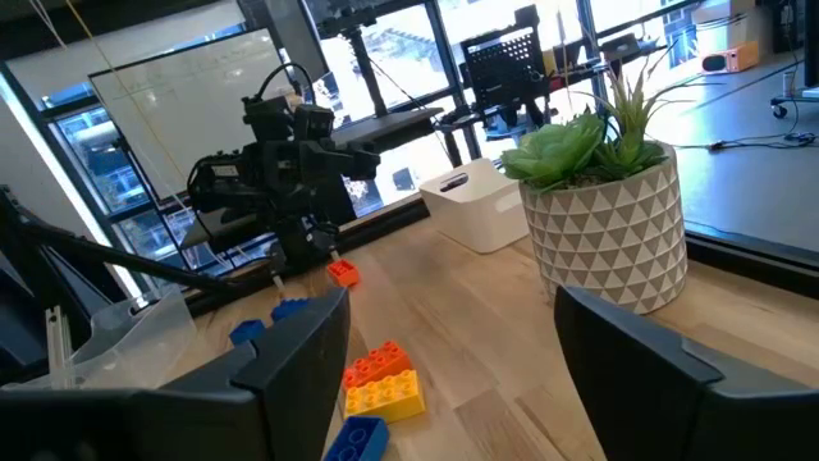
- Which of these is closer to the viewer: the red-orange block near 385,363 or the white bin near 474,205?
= red-orange block
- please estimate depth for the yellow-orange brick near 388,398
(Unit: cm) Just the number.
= 33.7
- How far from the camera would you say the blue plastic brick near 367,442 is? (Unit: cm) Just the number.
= 30.0
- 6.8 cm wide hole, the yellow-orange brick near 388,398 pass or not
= Yes.
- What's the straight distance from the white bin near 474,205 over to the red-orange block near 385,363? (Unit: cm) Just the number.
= 24.0
